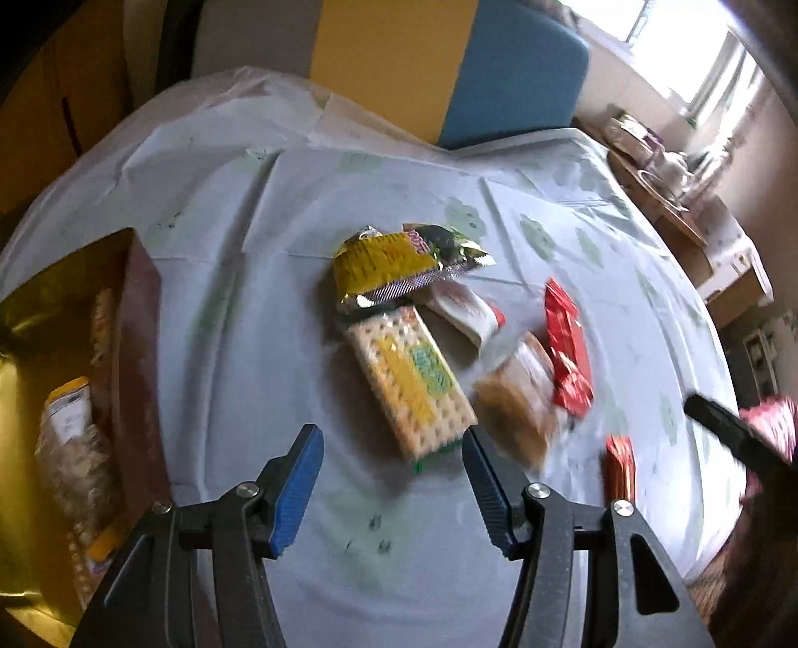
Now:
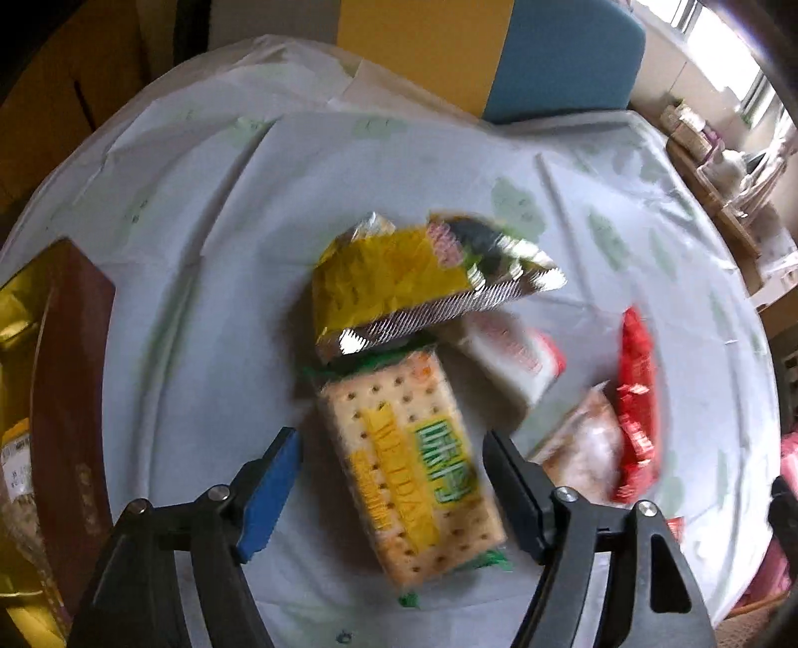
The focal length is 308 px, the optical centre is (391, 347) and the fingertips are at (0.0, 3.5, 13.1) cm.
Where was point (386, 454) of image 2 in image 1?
[393, 364]
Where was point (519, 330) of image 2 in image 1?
[469, 295]
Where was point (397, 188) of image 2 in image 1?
[379, 208]
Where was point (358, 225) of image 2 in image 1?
[361, 232]
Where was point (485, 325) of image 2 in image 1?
[445, 292]
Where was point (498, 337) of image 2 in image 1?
[454, 300]
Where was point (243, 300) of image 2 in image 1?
[280, 281]
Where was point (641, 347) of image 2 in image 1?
[564, 306]
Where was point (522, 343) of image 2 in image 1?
[472, 305]
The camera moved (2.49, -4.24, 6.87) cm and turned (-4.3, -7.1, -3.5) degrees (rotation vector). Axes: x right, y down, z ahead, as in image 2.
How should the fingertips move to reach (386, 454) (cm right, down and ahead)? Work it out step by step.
Same point in image 1: (393, 364)
Lens distortion: small
Without the rotation = (393, 364) rotated by (4.3, 7.1, 3.5) degrees = (431, 342)
Parallax in y = 342 - 454 = -112 px
Pixels from centre = 342 - 347 = -5 px
Depth = (focal length * move down - pixels from centre * move ahead) / parallax = (308 * (-4.24) - (-5) * 6.87) / (-112) = (-1305.92 - (-34.35)) / (-112) = -1271.57 / (-112) = 11.4 cm
Right of the camera = (x - centre x) * depth / focal length = (386 - 391) * 11.4 / 308 = -0.2 cm
Down from the camera = (y - centre y) * depth / focal length = (454 - 347) * 11.4 / 308 = 4.0 cm
Offset = (right, down, depth) - fingertips = (-0.2, 4.0, 11.4) - (0.0, 3.5, 13.1) = (-0.2, 0.5, -1.7) cm
If I closed now, would that point be between the fingertips? yes
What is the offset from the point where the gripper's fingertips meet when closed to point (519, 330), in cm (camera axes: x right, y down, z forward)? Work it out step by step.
Same point in image 1: (469, 295)
Lens distortion: small
Without the rotation = (469, 295) rotated by (4.3, 7.1, 3.5) degrees = (517, 275)
Parallax in y = 275 - 330 = -55 px
Pixels from centre = 275 - 347 = -72 px
Depth = (focal length * move down - pixels from centre * move ahead) / parallax = (308 * (-4.24) - (-72) * 6.87) / (-55) = (-1305.92 - (-494.64)) / (-55) = -811.28 / (-55) = 14.8 cm
Right of the camera ≈ 6.6 cm
Down from the camera ≈ -0.9 cm
Offset = (right, down, depth) - fingertips = (6.6, -0.9, 14.8) - (0.0, 3.5, 13.1) = (6.6, -4.4, 1.7) cm
If I closed now, would that point be between the fingertips? no
